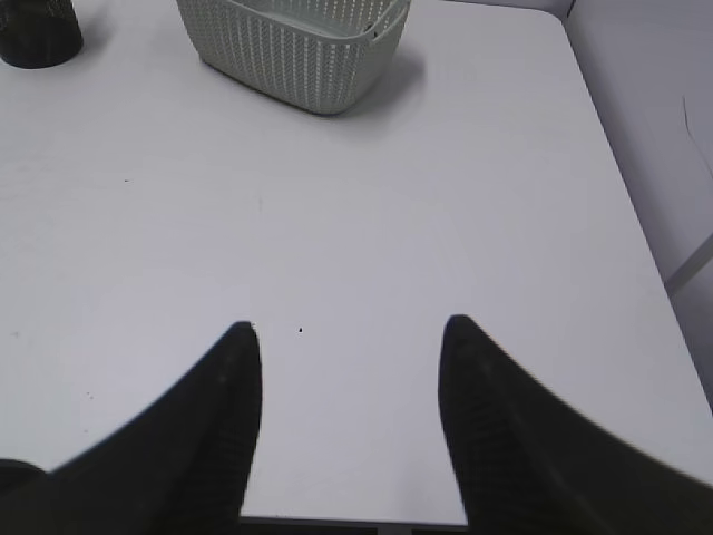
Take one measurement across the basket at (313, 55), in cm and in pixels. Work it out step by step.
True span ≈ 18.5 cm
Edge pixels: (201, 57), (390, 57)
Apparent span = 390 - 201 = 189 px
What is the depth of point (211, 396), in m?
0.086
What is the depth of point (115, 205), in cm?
43.1
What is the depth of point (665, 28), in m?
0.629
